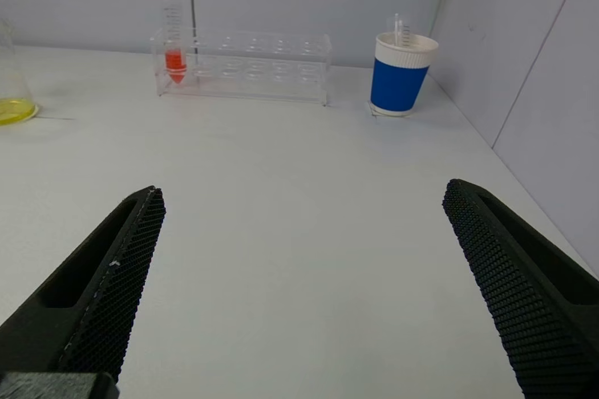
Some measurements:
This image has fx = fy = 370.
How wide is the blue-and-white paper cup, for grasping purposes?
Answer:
6.3 cm
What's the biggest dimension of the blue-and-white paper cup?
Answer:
9.0 cm
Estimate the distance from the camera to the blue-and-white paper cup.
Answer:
44.9 cm
